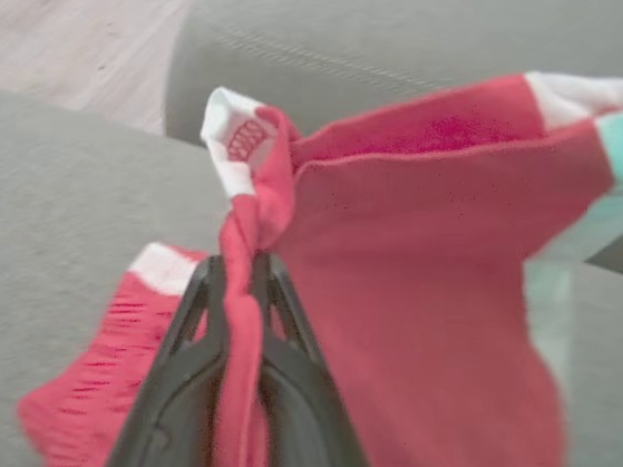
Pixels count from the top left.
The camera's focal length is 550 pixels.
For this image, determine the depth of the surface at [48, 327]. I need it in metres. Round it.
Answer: 0.22 metres
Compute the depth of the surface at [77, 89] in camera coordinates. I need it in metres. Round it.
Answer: 0.90 metres
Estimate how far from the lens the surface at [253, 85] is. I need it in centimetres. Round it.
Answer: 44 centimetres
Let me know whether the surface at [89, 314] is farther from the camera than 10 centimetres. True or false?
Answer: true
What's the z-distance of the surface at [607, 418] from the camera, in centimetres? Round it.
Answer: 23 centimetres
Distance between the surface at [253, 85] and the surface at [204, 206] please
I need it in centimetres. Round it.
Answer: 19 centimetres
